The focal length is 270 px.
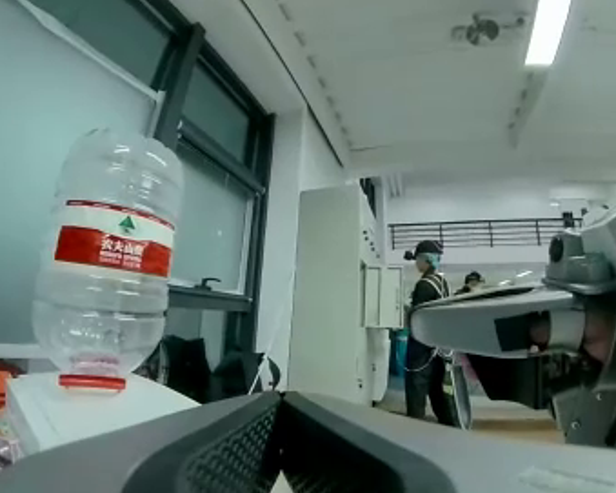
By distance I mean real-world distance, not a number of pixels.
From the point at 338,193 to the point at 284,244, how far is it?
1.565 ft

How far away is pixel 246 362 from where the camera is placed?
4.043ft

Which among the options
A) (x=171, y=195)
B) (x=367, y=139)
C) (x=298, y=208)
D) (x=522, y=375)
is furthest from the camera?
(x=367, y=139)

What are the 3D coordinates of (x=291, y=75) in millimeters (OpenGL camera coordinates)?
(-94, 1232, -1822)

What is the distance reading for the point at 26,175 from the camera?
0.621 metres

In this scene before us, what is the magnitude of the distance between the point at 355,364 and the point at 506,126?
2.682 meters

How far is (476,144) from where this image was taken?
2636 millimetres

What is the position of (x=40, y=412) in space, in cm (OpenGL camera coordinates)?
(-35.6, -22.2, -23.1)

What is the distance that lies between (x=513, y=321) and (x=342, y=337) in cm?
146.0

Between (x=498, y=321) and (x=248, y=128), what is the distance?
7.256 ft

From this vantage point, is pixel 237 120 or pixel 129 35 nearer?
pixel 129 35

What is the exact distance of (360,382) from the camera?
147.1 cm

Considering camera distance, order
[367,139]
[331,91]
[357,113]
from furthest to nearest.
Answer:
[367,139] > [357,113] > [331,91]

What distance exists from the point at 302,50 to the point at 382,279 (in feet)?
5.665

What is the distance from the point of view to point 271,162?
1986mm

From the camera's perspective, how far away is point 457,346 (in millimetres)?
154

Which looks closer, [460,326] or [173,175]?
[460,326]

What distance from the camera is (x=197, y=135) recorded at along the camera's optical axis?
4.196 ft

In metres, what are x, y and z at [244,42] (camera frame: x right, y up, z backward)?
(-0.356, 1.256, -1.456)

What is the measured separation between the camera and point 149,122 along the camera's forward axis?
1101 mm

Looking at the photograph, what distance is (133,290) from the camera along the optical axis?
367 millimetres

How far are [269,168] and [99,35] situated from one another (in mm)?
1333

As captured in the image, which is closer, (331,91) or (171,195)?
(171,195)
